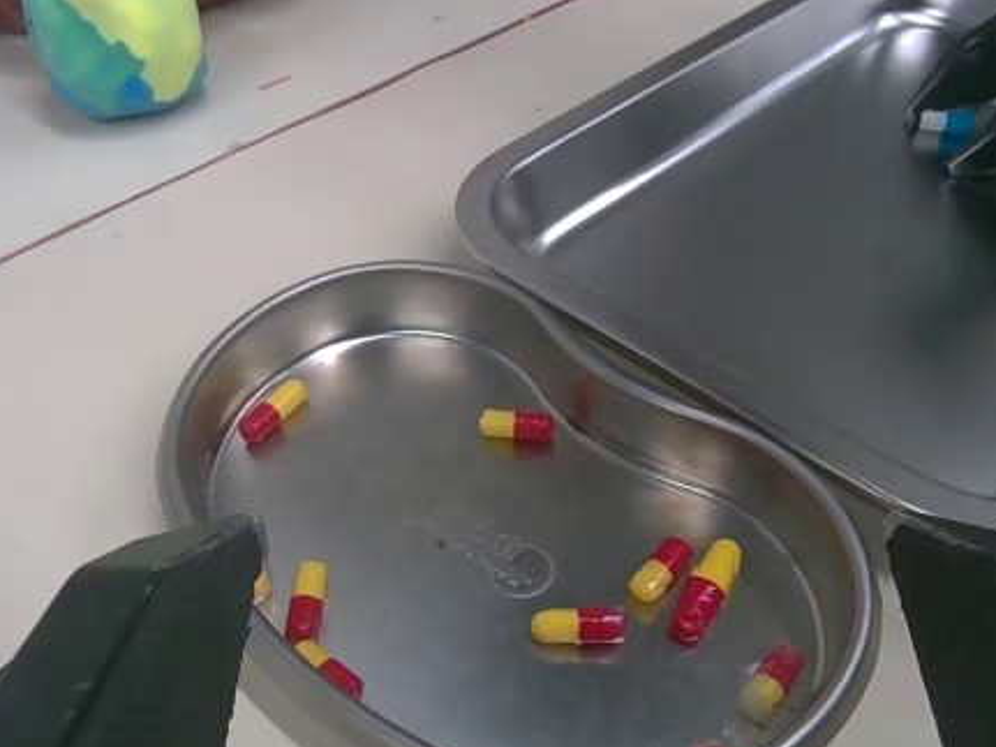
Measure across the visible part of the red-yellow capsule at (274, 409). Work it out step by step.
True size ≈ 2.3 cm
Endpoints: (244, 439), (302, 382)
Apparent size = √((302 - 244)² + (439 - 382)²) = 81 px
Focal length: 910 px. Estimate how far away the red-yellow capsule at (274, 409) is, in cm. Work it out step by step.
Distance from the camera = focal length × true size / apparent size = 910 × 2.3 / 81 = 25.8 cm
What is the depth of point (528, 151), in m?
0.30
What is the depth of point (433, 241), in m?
0.30
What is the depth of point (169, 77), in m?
0.34
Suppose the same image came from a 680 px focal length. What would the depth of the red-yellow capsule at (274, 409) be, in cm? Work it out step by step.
Distance from the camera = focal length × true size / apparent size = 680 × 2.3 / 81 = 19.3 cm
